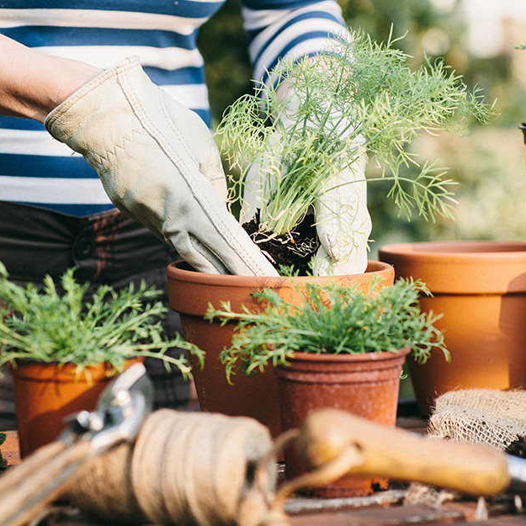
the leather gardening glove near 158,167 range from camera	71.9 centimetres
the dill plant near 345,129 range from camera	72.0 centimetres
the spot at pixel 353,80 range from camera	73.5 centimetres
